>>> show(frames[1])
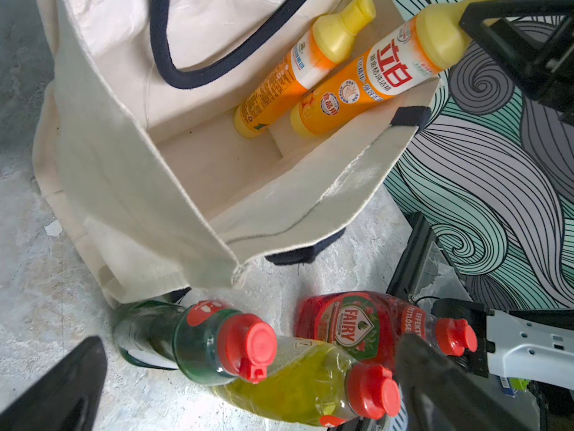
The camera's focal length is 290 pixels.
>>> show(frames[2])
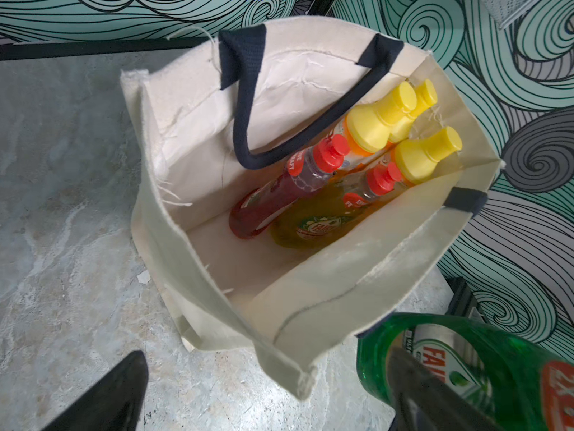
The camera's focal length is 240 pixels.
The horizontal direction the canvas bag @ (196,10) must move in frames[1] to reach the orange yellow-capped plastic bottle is right.
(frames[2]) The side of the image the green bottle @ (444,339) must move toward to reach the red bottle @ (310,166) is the left.
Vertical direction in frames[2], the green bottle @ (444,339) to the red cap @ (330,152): up.
